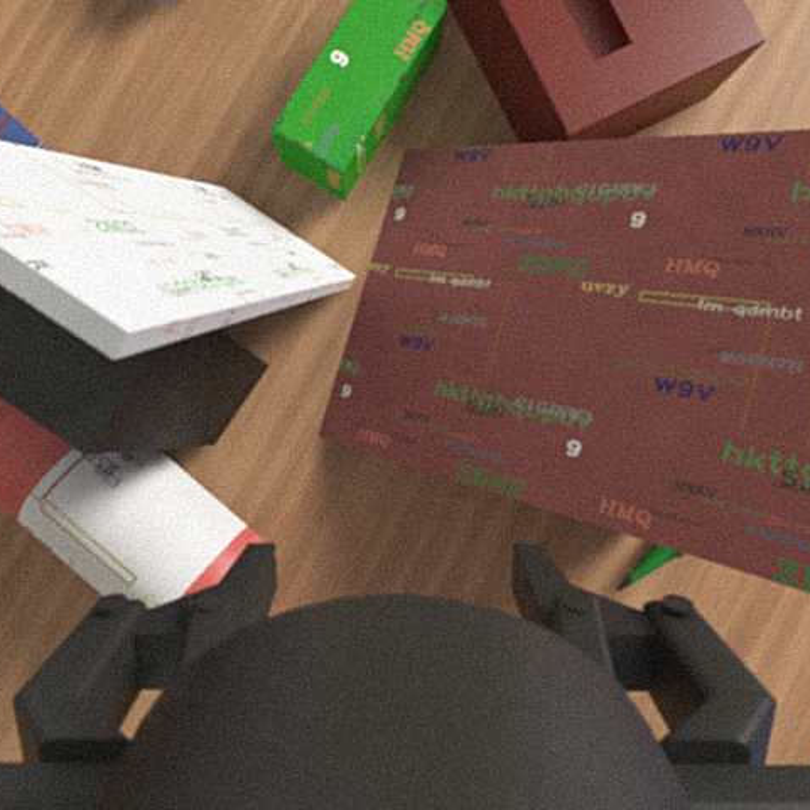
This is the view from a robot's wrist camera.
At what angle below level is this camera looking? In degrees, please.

86

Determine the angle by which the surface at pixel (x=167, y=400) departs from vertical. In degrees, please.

0

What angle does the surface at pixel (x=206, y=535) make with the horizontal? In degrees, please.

47

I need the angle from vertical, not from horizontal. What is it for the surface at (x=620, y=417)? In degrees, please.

52

